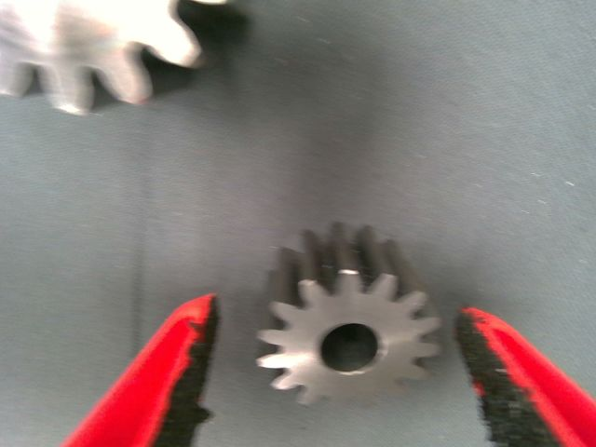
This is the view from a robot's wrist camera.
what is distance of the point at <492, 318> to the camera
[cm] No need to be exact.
Around 9 centimetres
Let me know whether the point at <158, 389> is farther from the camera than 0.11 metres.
No
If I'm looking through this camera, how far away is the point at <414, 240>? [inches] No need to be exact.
Around 4 inches
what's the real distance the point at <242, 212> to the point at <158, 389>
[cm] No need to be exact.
Around 5 centimetres
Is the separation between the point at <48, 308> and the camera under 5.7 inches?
Yes
